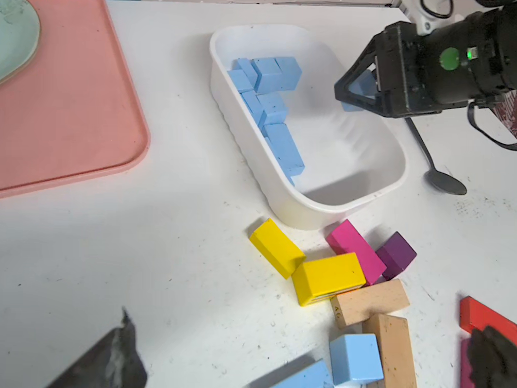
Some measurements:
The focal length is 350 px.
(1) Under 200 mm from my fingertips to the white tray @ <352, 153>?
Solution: No
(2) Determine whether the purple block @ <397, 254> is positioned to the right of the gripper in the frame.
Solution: Yes
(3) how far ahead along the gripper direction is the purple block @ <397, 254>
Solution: About 201 mm
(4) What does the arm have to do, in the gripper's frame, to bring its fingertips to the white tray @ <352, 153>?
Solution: Right: 66 mm, then down: 121 mm, then forward: 328 mm
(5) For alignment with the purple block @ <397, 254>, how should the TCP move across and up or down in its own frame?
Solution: Right: 97 mm, then down: 159 mm
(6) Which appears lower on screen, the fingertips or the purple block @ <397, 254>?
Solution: The fingertips
